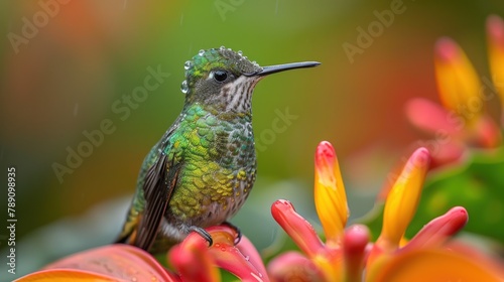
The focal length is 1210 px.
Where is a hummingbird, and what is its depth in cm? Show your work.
Location: (201, 155)
Edges: (152, 252), (247, 58)
Span in the image = sqrt((247 - 152)^2 + (252 - 58)^2) = 216 px
Actual span: about 5.8 cm
Depth = focal length * actual span / span in the image = 1210 * 5.8 / 216 = 32.5 cm
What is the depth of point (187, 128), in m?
0.32
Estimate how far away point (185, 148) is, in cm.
32.5
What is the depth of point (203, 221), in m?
0.33
